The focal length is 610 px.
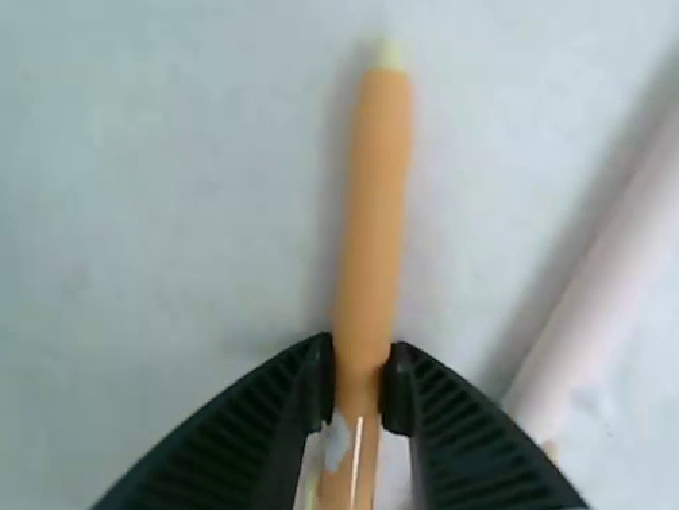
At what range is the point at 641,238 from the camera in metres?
0.106

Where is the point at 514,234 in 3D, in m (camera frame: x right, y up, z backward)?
(0.033, 0.004, -0.113)

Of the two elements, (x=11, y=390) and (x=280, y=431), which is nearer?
(x=280, y=431)

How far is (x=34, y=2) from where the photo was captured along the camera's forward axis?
10.8cm

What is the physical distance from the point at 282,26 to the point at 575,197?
2.38 inches

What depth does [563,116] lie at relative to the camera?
0.350ft

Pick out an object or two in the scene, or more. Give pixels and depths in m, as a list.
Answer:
- orange pen (378, 201): 0.110 m

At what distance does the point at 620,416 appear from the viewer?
0.119 meters

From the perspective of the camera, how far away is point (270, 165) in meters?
0.112

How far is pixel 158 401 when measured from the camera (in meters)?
0.126

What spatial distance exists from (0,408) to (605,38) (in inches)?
5.37

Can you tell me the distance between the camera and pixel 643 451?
0.121m

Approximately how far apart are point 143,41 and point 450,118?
0.180 ft

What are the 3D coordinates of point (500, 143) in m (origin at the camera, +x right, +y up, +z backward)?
(0.029, 0.020, -0.109)

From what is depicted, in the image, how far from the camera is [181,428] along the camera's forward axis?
0.100m

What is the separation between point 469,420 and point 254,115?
64 millimetres
